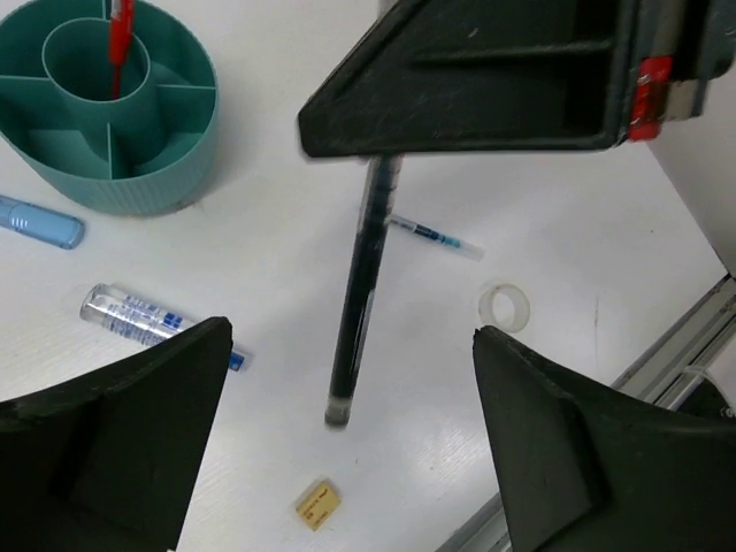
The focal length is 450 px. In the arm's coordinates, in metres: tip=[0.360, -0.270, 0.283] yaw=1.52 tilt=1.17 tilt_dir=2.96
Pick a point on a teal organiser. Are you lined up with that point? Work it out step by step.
Teal organiser: at (133, 154)
Where the gripper would land if it went straight down: (267, 373)
Offset right in the image ≈ -0.120 m
Offset up in the image ≈ 0.163 m
Image right, in the arm's axes = (cos(yaw), sin(yaw)) = (cos(1.52), sin(1.52)) = (0.051, 0.999)
Image up, in the arm's axes = (-sin(yaw), cos(yaw)) = (-0.999, 0.051)
Move = offset right × image right + offset up × image up = -0.120 × (0.051, 0.999) + 0.163 × (-0.999, 0.051) = (-0.169, -0.112) m
Goal = tip + move = (0.360, -0.270) + (-0.169, -0.112) = (0.191, -0.382) m
Distance to move = √((-0.169)² + (-0.112)²) = 0.203 m
Lined up (within 0.02 m)? 0.203 ≥ 0.02, so no
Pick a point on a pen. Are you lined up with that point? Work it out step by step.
Pen: at (44, 224)
Where the gripper would land if it went straight down: (267, 373)
Offset right in the image ≈ -0.185 m
Offset up in the image ≈ 0.109 m
Image right, in the arm's axes = (cos(yaw), sin(yaw)) = (cos(1.52), sin(1.52)) = (0.051, 0.999)
Image up, in the arm's axes = (-sin(yaw), cos(yaw)) = (-0.999, 0.051)
Move = offset right × image right + offset up × image up = -0.185 × (0.051, 0.999) + 0.109 × (-0.999, 0.051) = (-0.118, -0.179) m
Goal = tip + move = (0.360, -0.270) + (-0.118, -0.179) = (0.242, -0.449) m
Distance to move = √((-0.118)² + (-0.179)²) = 0.214 m
Lined up (within 0.02 m)? 0.214 ≥ 0.02, so no
